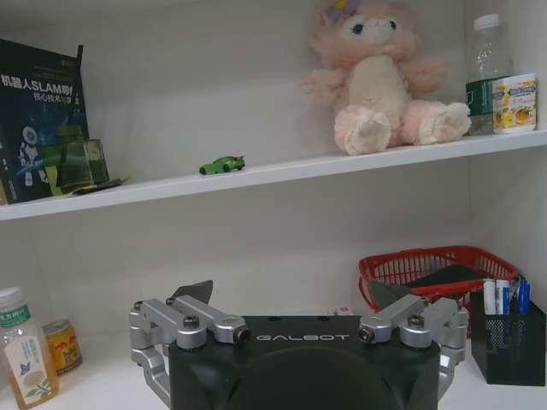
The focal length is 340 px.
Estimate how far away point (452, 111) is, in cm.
47.5
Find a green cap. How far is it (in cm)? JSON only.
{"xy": [14, 316], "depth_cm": 55.8}
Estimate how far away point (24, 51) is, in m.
0.56
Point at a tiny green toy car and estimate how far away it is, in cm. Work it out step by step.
Pixel: (223, 166)
Edge pixels: (199, 168), (244, 161)
Apparent size = √((244 - 199)² + (168 - 161)²) = 46 px
Physical size ≈ 7.8 cm
Distance from the camera = focal length × physical size / apparent size = 340 × 7.8 / 46 = 57.7 cm
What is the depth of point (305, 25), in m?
0.65
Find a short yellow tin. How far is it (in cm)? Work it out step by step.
Pixel: (61, 343)
Edge pixels: (56, 322), (71, 369)
Apparent size = √((71 - 56)² + (369 - 322)²) = 49 px
Physical size ≈ 9.8 cm
Distance from the camera = focal length × physical size / apparent size = 340 × 9.8 / 49 = 68.0 cm
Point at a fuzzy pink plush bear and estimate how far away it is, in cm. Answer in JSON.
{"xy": [375, 81], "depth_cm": 54.8}
